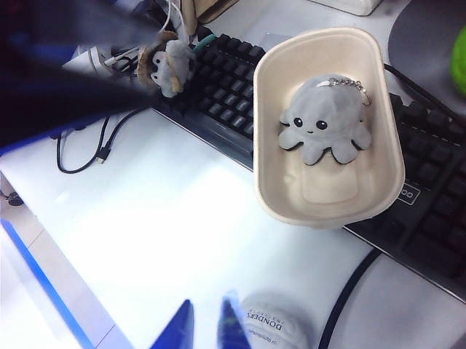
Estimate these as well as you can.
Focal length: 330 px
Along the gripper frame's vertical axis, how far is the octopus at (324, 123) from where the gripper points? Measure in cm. down 3cm
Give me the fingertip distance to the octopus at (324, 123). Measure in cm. about 21cm
